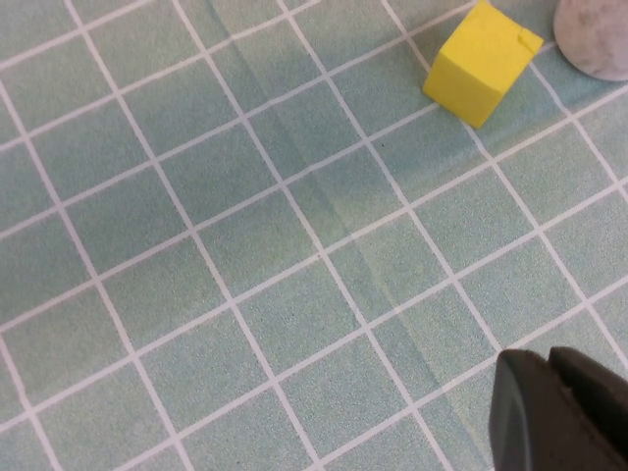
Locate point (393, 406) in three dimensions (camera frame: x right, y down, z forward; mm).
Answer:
(34, 73, 264)

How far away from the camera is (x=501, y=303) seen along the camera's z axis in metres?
0.277

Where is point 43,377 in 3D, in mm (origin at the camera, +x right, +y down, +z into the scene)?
(-118, 59, 262)

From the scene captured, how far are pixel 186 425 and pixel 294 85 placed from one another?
17.0 centimetres

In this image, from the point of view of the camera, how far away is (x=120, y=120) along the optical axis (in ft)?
0.965

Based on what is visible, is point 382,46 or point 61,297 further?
point 382,46

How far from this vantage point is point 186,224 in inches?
11.08

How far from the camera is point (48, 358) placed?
26.4 cm

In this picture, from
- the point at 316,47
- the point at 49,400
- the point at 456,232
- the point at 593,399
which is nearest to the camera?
the point at 593,399

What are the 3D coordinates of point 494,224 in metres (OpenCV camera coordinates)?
(0.085, -0.009, 0.286)

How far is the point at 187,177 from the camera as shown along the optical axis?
0.944ft

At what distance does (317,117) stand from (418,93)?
5.3 cm

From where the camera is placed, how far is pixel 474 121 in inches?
11.59

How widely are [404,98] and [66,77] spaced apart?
0.555 feet

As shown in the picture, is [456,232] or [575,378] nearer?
[575,378]

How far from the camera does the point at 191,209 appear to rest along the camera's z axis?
28.3cm

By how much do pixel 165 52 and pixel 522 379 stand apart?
10.28 inches

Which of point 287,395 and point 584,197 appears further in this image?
point 584,197

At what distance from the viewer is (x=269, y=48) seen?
12.05 inches

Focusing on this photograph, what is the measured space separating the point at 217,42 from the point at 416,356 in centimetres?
18.5

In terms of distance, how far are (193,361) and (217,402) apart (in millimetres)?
21

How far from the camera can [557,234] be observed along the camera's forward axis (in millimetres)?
286

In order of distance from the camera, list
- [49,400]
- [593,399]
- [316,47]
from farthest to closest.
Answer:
1. [316,47]
2. [49,400]
3. [593,399]
